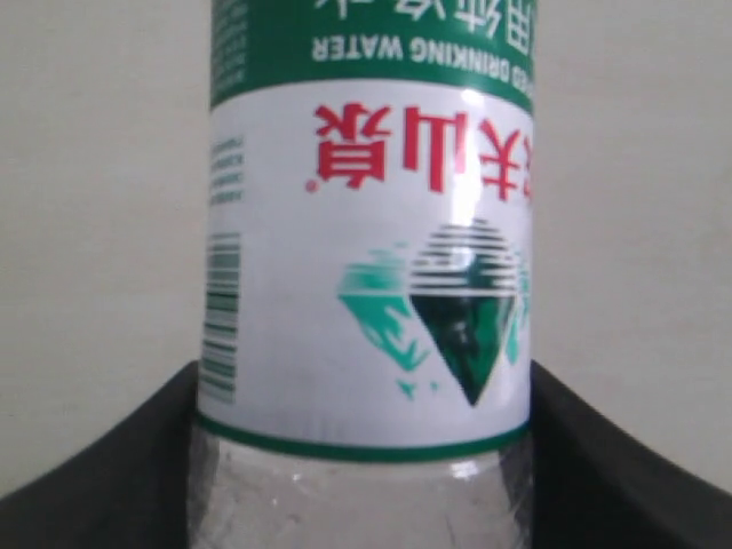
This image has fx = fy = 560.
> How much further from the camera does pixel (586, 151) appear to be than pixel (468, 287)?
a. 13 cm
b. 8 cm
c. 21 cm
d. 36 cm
c
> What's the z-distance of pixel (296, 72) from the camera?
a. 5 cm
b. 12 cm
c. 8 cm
c
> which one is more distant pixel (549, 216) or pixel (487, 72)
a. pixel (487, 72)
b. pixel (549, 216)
b
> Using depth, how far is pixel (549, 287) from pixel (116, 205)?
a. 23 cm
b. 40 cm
a
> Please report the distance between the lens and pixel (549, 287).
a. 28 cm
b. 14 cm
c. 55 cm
a
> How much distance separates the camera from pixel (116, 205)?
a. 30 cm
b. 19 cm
a
